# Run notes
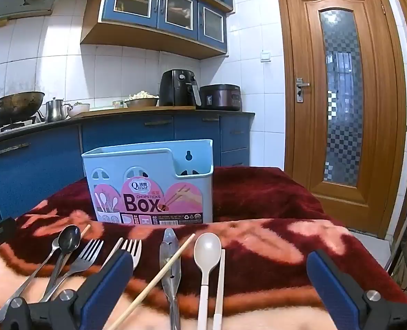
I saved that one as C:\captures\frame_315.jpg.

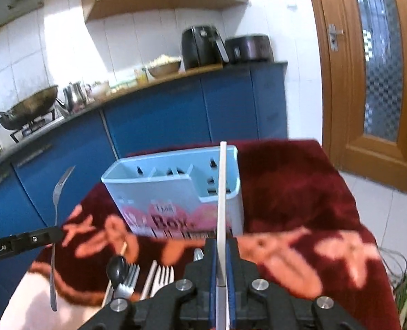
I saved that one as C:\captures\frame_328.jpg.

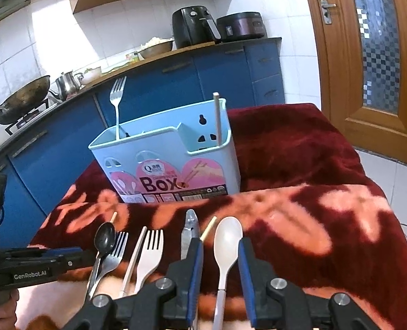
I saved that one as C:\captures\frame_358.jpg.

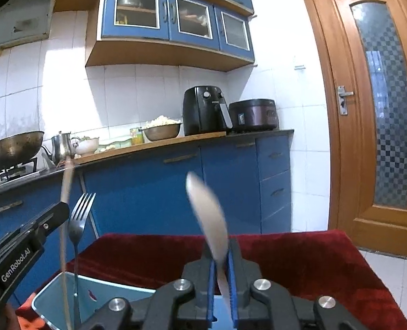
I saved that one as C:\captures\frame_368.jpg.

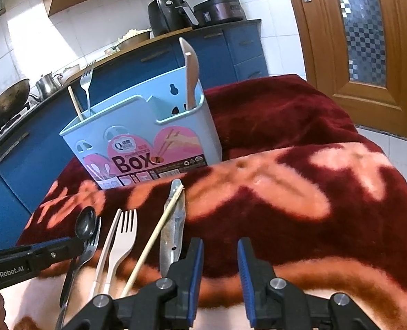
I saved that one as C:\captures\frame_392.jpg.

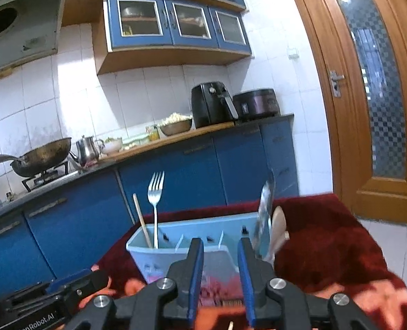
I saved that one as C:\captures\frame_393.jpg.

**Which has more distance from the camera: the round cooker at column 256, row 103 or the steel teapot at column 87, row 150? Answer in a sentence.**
Out of the steel teapot at column 87, row 150 and the round cooker at column 256, row 103, the one further from the camera is the round cooker.

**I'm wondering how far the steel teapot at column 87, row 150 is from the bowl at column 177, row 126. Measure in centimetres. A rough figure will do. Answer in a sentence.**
The Euclidean distance from the bowl at column 177, row 126 to the steel teapot at column 87, row 150 measures 49 cm.

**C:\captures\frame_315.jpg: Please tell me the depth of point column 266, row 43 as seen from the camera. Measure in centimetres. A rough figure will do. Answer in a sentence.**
The picture puts point column 266, row 43 at a depth of 138 cm.

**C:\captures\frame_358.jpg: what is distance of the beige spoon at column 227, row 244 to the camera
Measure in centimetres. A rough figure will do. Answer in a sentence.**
Along the camera's viewing axis, the beige spoon at column 227, row 244 is 19 cm out.

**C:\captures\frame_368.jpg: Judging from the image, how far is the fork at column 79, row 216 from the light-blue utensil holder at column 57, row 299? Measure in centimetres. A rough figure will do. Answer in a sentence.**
Going straight from the fork at column 79, row 216 to the light-blue utensil holder at column 57, row 299 covers 9 cm.

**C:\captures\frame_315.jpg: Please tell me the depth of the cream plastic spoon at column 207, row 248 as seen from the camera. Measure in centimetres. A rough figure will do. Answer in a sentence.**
Along the camera's viewing axis, the cream plastic spoon at column 207, row 248 is 20 cm out.

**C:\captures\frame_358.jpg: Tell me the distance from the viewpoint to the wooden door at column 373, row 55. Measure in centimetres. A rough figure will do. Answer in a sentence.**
In camera coordinates, the wooden door at column 373, row 55 has a depth of 81 cm.

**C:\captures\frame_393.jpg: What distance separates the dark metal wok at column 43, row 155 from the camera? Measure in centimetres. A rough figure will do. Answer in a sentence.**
In camera coordinates, the dark metal wok at column 43, row 155 has a depth of 64 cm.

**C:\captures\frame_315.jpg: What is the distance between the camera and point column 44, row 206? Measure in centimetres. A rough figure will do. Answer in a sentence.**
Relative to the camera, point column 44, row 206 sits at a depth of 36 cm.

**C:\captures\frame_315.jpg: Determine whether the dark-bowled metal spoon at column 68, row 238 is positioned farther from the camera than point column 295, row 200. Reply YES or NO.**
NO

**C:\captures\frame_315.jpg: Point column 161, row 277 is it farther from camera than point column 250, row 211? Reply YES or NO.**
NO

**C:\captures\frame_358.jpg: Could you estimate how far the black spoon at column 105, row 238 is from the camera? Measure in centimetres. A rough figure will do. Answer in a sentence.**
As far as I can tell, the black spoon at column 105, row 238 is 23 cm from the camera.

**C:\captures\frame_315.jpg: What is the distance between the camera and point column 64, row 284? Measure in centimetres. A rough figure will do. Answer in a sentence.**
Point column 64, row 284 appears at a camera distance of 15 cm.

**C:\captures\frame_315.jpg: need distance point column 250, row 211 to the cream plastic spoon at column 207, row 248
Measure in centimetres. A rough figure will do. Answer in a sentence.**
The direct distance between point column 250, row 211 and the cream plastic spoon at column 207, row 248 works out to 14 cm.

